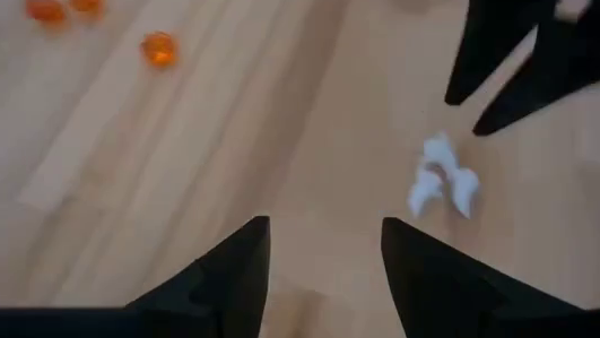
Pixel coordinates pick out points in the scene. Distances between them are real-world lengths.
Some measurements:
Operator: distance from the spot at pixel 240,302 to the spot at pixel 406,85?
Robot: 24.7 cm
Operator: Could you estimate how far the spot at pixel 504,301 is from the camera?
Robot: 6.0 cm
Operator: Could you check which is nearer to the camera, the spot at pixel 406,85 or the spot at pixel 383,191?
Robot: the spot at pixel 383,191
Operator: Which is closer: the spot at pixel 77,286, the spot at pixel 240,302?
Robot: the spot at pixel 240,302
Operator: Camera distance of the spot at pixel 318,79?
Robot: 26.9 cm
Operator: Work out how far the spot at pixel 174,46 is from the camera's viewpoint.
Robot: 25.8 cm
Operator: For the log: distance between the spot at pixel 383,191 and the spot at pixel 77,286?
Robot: 18.7 cm
